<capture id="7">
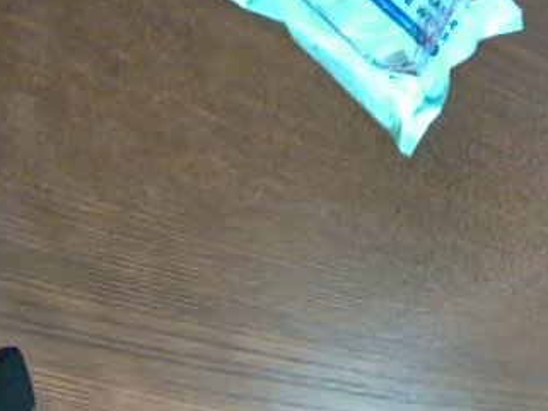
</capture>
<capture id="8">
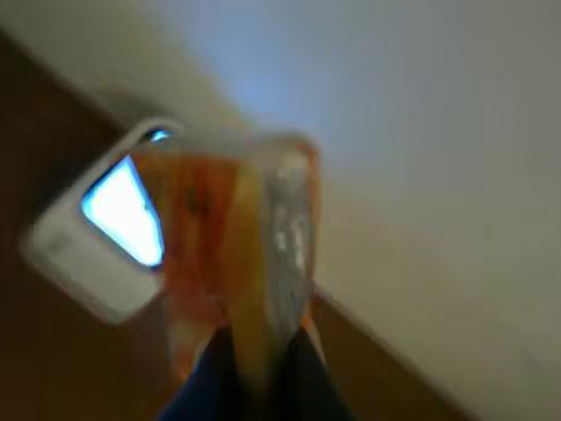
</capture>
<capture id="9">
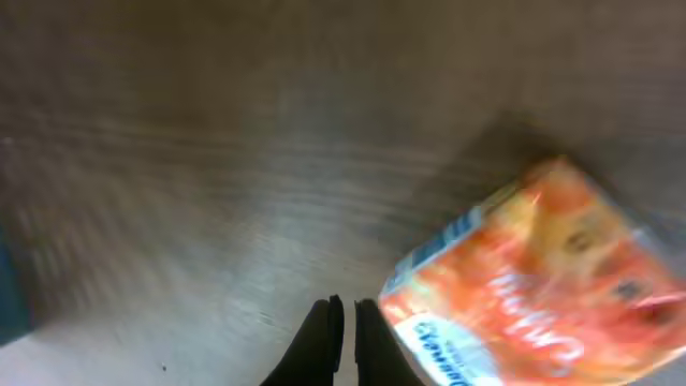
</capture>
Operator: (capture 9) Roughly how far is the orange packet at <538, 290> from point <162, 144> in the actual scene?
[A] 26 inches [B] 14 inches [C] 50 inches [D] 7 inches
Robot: [D] 7 inches
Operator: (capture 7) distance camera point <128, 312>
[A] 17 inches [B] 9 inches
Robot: [B] 9 inches
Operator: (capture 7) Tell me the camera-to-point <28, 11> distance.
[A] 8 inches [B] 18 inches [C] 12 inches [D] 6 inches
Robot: [A] 8 inches
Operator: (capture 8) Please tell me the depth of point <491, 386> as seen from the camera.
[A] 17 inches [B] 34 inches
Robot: [A] 17 inches
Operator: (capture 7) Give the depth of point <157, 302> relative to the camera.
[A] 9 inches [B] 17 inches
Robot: [A] 9 inches
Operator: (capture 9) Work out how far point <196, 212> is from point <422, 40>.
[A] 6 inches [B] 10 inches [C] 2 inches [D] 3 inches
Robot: [A] 6 inches
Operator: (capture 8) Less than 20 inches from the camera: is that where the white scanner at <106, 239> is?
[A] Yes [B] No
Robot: [A] Yes
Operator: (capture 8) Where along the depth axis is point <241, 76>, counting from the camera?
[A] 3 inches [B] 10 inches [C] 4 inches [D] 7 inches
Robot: [B] 10 inches
